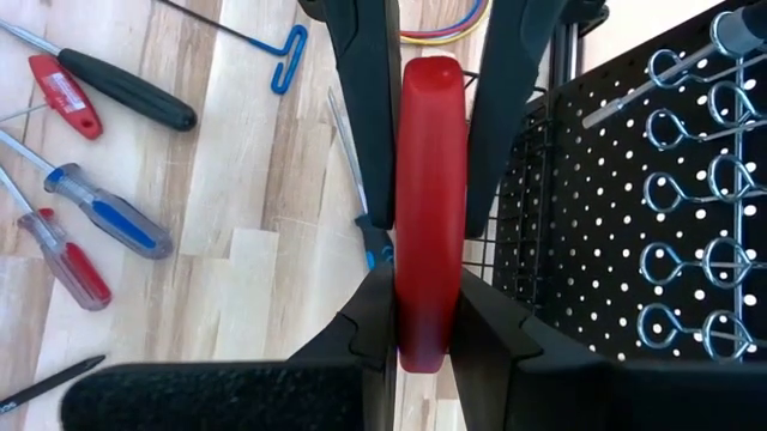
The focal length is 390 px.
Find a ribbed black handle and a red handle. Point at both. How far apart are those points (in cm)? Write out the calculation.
Ribbed black handle: at (110, 79), depth ≈ 33.1 cm
Red handle: at (433, 150), depth ≈ 7.4 cm
Offset in the image plane ≈ 27.1 cm
Depth offset = 33.1 - 7.4 = 25.7 cm
Total distance = √(offset in the image plane² + depth offset²) = √(27.1² + 25.7²) = 37.3 cm
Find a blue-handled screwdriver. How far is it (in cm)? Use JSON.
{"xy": [113, 214], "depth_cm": 31.9}
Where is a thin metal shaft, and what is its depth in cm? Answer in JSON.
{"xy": [32, 40], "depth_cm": 32.9}
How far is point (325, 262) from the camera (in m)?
0.400
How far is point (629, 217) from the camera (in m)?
0.290
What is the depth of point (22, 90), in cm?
32.7
